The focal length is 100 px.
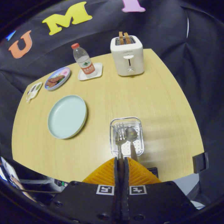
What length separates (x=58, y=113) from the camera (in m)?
0.43

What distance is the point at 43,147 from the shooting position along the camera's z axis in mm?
367

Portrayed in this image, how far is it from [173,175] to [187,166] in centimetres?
5.7

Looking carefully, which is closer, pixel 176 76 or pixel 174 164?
pixel 174 164

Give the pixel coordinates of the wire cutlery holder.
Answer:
(126,121)

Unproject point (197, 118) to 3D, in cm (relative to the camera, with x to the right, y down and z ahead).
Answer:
(87.0, 7.1, 76.0)

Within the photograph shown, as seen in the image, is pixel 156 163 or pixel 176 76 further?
pixel 176 76

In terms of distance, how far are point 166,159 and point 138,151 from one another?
0.305ft

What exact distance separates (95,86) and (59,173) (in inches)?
18.41

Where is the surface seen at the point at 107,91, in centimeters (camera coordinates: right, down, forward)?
(-2.2, -10.2, 43.1)

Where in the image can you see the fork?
(120, 139)

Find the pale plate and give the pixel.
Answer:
(67,116)

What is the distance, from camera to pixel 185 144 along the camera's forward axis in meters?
0.24

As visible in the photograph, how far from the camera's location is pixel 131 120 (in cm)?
33.8

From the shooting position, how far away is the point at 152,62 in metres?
0.46

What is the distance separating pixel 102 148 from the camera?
0.31 m

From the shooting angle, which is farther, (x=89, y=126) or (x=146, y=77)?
(x=146, y=77)

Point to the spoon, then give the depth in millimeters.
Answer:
(132, 135), 277 millimeters

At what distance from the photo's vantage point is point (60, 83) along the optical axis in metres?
0.52

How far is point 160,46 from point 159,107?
678 mm

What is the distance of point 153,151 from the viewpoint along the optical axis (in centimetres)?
26.1
